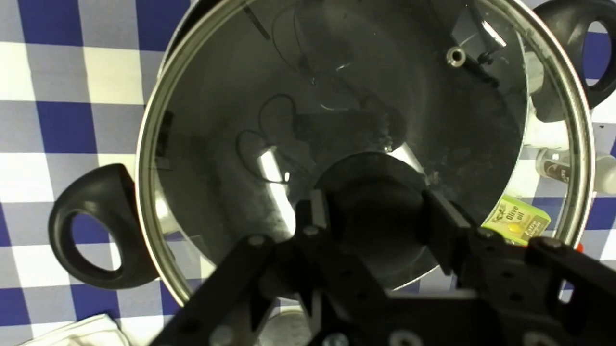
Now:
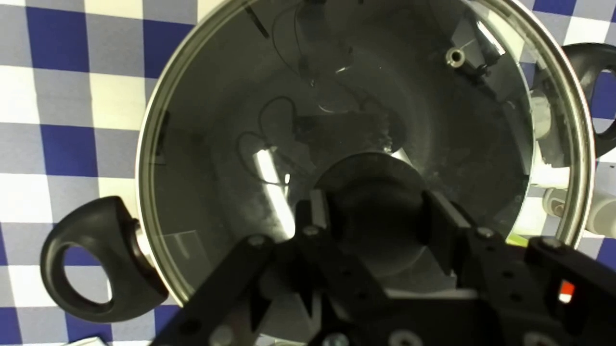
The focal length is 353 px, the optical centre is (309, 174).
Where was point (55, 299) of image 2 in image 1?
[64, 265]
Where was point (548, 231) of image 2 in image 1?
[542, 193]
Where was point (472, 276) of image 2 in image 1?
on the gripper
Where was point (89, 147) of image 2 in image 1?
[86, 124]
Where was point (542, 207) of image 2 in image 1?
[535, 170]
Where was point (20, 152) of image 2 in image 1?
[17, 130]
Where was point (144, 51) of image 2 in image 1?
[137, 22]
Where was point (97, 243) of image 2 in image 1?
[104, 210]
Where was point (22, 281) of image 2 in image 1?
[27, 261]
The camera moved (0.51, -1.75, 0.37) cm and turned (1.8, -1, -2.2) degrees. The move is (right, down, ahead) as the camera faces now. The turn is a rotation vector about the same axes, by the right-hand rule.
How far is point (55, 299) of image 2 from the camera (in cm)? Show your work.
Same point in image 1: (64, 265)
Lens distortion: small
Without the rotation = (64, 265) rotated by (-1.8, 1, 2.2) degrees = (68, 266)
Shift in y = 266 - 299 = -33 px
Pixels from centre = 266 - 174 = 92 px
Depth = (focal length * move down - pixels from centre * move ahead) / shift = (353 * (-1.75) - 92 * 0.37) / (-33) = (-617.75 - 34.04) / (-33) = -651.79 / (-33) = 19.8 cm
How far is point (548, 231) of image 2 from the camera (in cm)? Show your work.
Same point in image 1: (542, 193)
Lens distortion: small
Without the rotation = (542, 193) rotated by (-1.8, 1, 2.2) degrees = (550, 214)
Shift in y = 214 - 231 = -17 px
Pixels from centre = 214 - 174 = 40 px
Depth = (focal length * move down - pixels from centre * move ahead) / shift = (353 * (-1.75) - 40 * 0.37) / (-17) = (-617.75 - 14.8) / (-17) = -632.55 / (-17) = 37.2 cm
